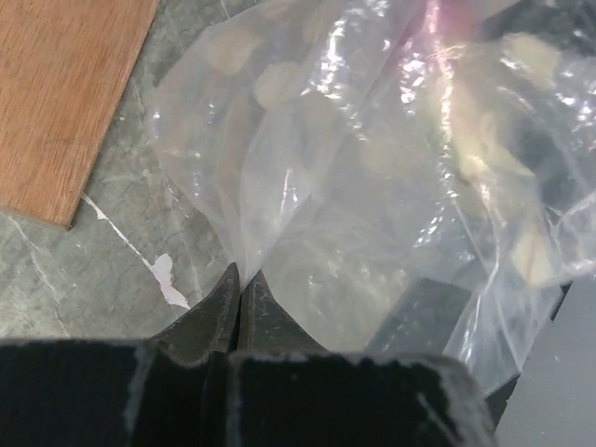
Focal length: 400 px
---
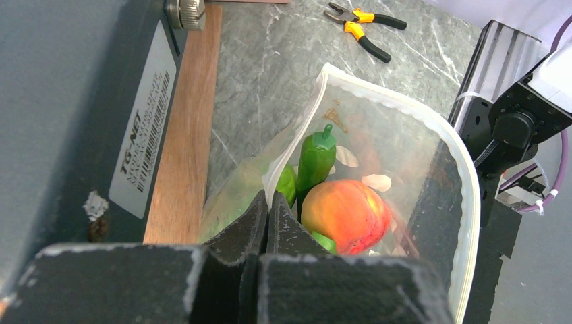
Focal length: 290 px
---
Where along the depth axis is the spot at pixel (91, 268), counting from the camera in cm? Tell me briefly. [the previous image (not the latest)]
Somewhere near 19.3 cm.
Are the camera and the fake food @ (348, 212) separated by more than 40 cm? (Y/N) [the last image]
N
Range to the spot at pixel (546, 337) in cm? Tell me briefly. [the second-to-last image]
Maybe 35.9 cm.
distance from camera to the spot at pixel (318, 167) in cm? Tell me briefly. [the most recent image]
Around 25.8 cm.
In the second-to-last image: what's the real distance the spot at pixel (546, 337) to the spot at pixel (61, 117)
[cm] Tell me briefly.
About 39.8 cm.
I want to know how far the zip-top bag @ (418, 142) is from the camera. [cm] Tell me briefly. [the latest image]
Looks like 20.3 cm.
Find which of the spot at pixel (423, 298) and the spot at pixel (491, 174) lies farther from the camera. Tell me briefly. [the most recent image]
The spot at pixel (491, 174) is further.
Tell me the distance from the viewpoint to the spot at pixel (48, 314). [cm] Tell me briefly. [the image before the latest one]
About 18.0 cm from the camera.
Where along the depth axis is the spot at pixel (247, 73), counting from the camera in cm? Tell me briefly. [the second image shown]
The depth is 43.4 cm.
